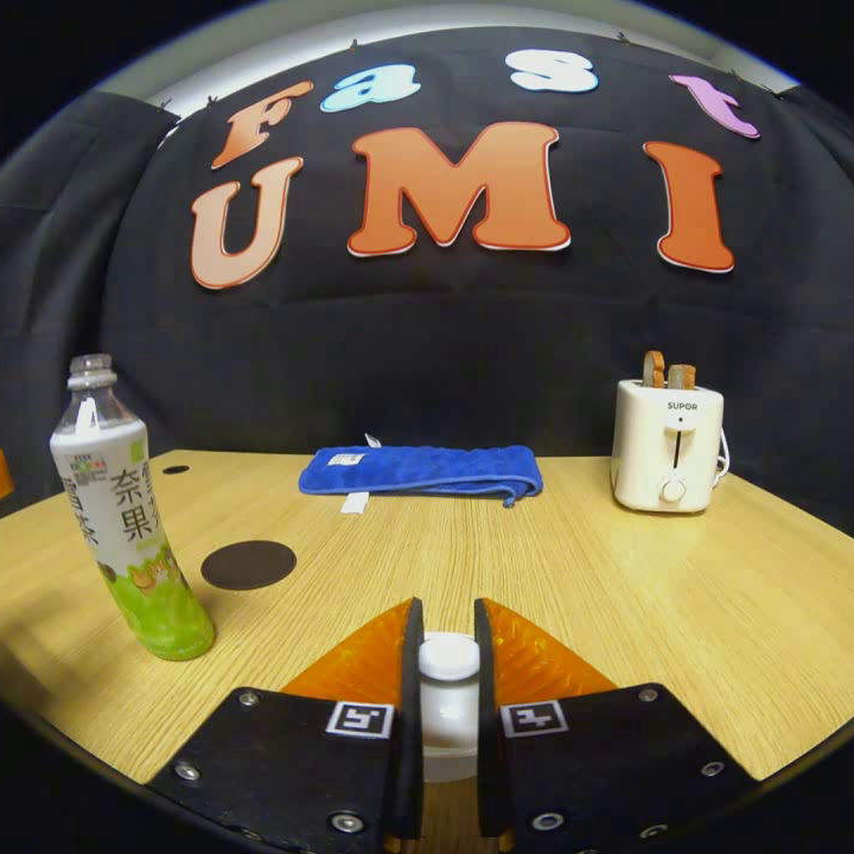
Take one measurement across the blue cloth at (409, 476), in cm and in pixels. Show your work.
Real span ≈ 35.4 cm
Edges: (300, 476), (541, 476)
Span in the image = 541 - 300 = 241 px
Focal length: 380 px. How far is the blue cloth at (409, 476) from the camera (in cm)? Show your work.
Depth = focal length * real span / span in the image = 380 * 35.4 / 241 = 55.8 cm
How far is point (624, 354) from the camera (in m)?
0.567
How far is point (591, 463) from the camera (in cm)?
62.2
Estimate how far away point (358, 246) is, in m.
0.573
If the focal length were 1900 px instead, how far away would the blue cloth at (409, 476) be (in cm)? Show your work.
Depth = focal length * real span / span in the image = 1900 * 35.4 / 241 = 279.1 cm
